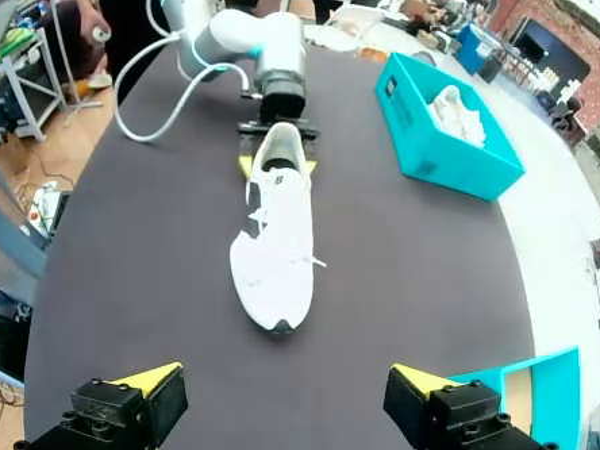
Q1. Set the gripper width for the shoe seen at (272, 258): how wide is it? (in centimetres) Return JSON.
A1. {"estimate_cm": 9.8}

